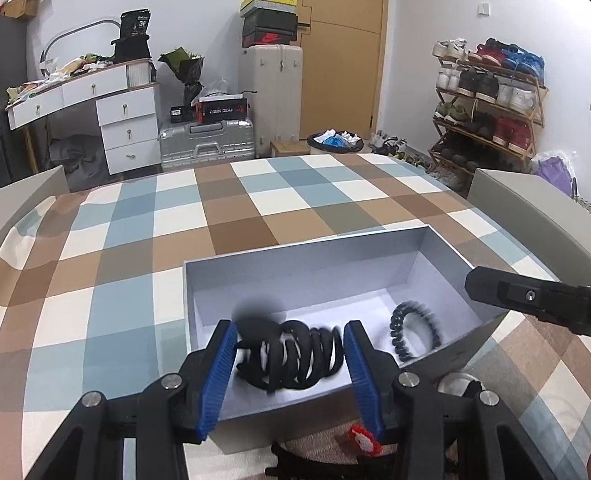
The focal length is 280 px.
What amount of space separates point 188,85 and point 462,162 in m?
1.693

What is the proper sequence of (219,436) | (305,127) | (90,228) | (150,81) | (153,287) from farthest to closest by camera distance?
(305,127), (150,81), (90,228), (153,287), (219,436)

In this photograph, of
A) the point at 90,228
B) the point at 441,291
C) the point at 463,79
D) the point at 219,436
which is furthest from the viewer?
the point at 463,79

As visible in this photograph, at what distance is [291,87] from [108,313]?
60.55 inches

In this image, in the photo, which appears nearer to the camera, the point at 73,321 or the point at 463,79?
the point at 73,321

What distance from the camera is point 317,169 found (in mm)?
460

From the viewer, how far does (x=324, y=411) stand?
0.108 meters

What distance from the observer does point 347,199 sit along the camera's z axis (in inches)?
14.67

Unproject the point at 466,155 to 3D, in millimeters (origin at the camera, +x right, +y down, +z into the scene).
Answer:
(975, -496, 1337)

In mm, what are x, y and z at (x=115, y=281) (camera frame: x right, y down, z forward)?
(-169, 36, 221)

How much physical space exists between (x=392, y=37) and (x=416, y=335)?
252.4cm

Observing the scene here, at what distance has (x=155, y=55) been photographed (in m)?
1.384

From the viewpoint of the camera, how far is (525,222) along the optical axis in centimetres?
34.2

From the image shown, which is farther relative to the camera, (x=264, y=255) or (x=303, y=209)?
(x=303, y=209)

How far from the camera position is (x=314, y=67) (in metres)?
1.834

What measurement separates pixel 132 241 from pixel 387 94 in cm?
243.0

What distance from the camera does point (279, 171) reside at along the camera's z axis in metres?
0.444

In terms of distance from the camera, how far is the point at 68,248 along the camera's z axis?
0.839 feet

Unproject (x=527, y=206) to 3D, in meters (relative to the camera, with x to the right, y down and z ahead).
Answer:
(0.374, -0.062, 0.335)

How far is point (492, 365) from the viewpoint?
0.165 meters

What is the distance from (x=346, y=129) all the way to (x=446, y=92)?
1.056 metres

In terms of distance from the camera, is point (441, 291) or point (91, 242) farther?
point (91, 242)

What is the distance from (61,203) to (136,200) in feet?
0.463
